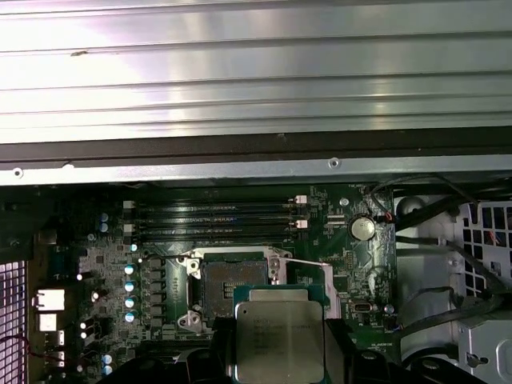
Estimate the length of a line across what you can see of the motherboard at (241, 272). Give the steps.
Physical size ~ 28.4 cm
Edges: (63, 288), (395, 260)
Size in the image = sqrt((395 - 63)**2 + (288 - 260)**2) = 333 px
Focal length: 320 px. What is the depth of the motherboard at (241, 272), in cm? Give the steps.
Depth = focal length * physical size / size in the image = 320 * 28.4 / 333 = 27.3 cm
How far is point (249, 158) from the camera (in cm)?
13.5
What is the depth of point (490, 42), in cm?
30.3
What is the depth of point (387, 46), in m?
0.307
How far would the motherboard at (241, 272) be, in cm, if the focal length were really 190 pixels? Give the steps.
Depth = focal length * physical size / size in the image = 190 * 28.4 / 333 = 16.2 cm
